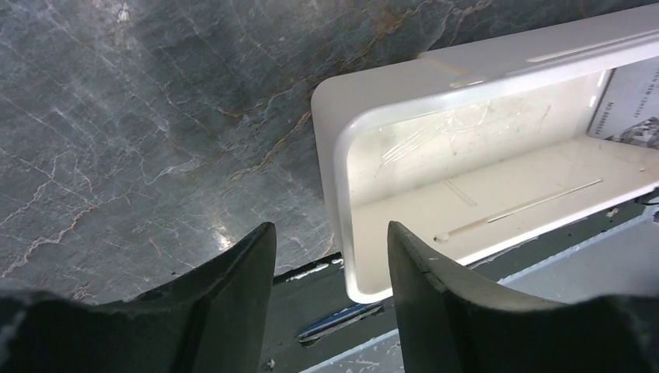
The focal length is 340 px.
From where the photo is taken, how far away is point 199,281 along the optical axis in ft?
0.273

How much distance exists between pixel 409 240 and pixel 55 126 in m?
0.142

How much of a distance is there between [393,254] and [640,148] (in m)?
0.207

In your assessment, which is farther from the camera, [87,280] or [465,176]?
[465,176]

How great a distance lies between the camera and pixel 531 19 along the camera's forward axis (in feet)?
0.590

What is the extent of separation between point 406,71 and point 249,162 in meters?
0.086

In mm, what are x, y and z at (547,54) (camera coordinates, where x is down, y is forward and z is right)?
(-54, 136, 87)

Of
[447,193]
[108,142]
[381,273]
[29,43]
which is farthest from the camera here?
[447,193]

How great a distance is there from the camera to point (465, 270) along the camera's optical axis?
0.293ft

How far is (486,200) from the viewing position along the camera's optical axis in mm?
197

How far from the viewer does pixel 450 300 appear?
2.74 inches

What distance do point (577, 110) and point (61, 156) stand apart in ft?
0.966

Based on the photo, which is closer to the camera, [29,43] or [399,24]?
[29,43]

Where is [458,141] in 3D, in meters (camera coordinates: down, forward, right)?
(-0.028, 0.204, 0.075)

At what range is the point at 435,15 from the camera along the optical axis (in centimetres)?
16.0

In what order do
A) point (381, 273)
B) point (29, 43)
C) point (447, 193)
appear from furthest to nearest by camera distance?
point (447, 193)
point (381, 273)
point (29, 43)

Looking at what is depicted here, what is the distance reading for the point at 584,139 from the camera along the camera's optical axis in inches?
9.38

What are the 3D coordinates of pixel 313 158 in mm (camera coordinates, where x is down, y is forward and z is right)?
(-15, 179, -11)

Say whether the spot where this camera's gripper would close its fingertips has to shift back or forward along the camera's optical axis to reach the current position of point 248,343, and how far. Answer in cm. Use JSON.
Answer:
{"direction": "back", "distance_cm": 5.0}

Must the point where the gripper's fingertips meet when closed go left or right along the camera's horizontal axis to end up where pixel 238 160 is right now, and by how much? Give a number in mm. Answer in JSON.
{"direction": "left", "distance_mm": 45}

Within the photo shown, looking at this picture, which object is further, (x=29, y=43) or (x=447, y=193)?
(x=447, y=193)

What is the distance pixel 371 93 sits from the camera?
12.4 centimetres

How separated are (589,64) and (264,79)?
0.128 m

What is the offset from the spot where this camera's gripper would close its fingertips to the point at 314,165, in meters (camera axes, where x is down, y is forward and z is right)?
(-0.031, 0.033, -0.009)

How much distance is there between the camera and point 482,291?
0.243ft

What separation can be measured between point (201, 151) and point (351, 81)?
0.248 ft

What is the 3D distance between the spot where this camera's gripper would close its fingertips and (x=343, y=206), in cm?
3.3
